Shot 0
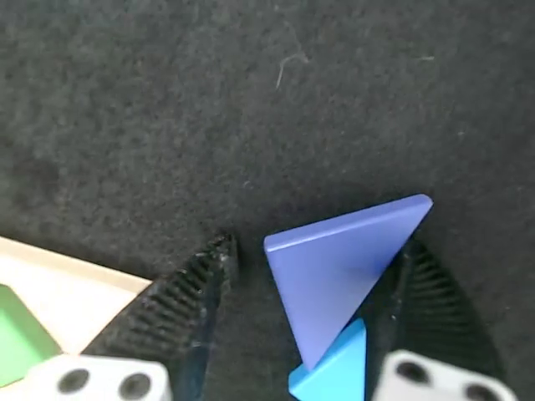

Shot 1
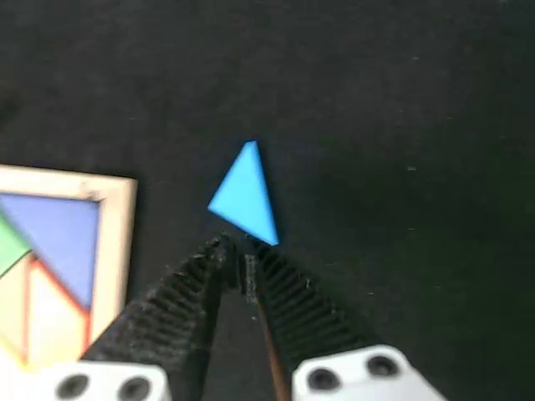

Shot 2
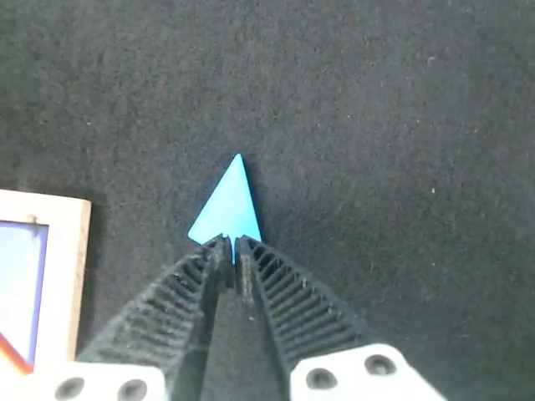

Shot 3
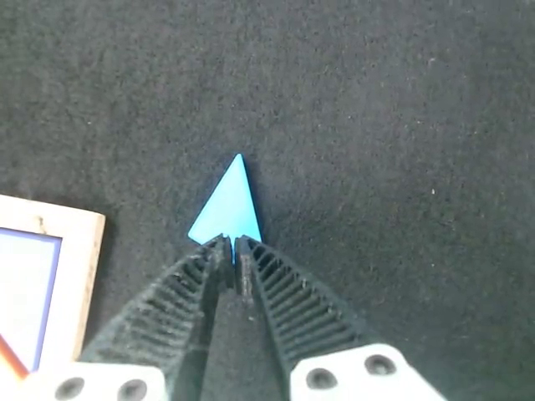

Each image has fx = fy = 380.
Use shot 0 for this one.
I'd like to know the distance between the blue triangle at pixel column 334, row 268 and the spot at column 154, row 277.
56 mm
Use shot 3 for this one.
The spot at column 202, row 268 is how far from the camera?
110 mm
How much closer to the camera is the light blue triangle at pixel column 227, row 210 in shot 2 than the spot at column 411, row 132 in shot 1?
41 mm
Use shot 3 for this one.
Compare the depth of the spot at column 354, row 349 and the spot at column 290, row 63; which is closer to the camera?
The spot at column 354, row 349
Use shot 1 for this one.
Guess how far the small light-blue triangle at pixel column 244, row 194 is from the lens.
171 mm
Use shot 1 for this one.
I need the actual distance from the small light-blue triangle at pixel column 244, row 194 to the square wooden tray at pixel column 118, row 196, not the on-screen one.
58 mm
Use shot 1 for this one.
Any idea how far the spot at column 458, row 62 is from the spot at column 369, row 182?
70 mm
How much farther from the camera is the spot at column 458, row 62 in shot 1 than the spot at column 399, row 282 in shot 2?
30 mm
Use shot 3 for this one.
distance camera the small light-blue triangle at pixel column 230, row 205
140 mm
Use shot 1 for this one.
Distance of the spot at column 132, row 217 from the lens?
177 mm
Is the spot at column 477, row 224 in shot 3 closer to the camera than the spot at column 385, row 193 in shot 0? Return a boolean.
False
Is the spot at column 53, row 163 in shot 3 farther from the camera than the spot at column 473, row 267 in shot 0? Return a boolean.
True
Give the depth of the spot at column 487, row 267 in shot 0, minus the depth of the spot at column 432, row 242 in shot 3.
-31 mm
